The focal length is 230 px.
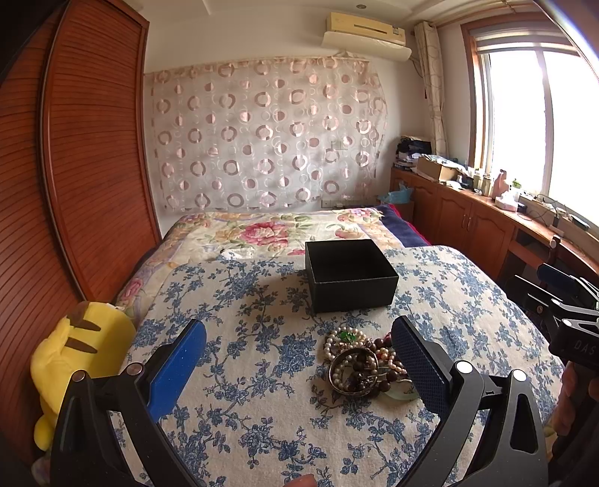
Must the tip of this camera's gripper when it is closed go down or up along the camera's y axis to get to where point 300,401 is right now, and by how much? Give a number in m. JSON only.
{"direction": "down", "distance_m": 0.123}

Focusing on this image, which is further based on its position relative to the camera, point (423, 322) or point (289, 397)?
point (423, 322)

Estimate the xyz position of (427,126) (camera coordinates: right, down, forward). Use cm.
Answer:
(135.0, -134.5, 187.0)

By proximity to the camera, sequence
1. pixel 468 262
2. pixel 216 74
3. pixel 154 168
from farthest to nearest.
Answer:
pixel 154 168 > pixel 216 74 > pixel 468 262

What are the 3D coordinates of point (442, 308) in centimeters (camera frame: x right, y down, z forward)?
(24.0, 9.0, 32.5)

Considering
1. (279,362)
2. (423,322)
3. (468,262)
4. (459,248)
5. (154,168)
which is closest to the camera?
(279,362)

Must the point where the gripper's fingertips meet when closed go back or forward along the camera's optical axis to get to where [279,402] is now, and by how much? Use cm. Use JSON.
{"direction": "forward", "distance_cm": 8.3}

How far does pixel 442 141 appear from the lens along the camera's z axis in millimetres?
1702

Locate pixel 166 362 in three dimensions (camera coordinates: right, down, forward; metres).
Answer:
(-0.050, 0.040, 0.069)

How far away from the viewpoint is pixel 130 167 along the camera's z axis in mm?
884

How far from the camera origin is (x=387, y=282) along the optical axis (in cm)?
31.7

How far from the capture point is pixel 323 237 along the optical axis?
1.232m

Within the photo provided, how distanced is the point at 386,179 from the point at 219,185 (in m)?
1.689

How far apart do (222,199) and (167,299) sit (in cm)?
190.9

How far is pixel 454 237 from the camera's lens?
56.28 inches

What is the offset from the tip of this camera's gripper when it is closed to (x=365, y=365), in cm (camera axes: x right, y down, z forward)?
(7.7, 9.4, 10.7)

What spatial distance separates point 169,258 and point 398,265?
3.010 ft

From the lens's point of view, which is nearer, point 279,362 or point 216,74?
point 279,362

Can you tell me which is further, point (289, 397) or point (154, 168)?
point (154, 168)

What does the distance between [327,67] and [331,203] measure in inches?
55.01

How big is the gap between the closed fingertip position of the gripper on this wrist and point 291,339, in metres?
0.182

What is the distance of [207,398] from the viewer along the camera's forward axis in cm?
21.0

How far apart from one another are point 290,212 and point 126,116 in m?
1.723

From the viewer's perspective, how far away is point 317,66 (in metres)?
1.598

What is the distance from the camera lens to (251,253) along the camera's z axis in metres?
1.071

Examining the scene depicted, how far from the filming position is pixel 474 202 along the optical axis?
118.8 centimetres

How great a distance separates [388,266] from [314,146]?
6.362ft
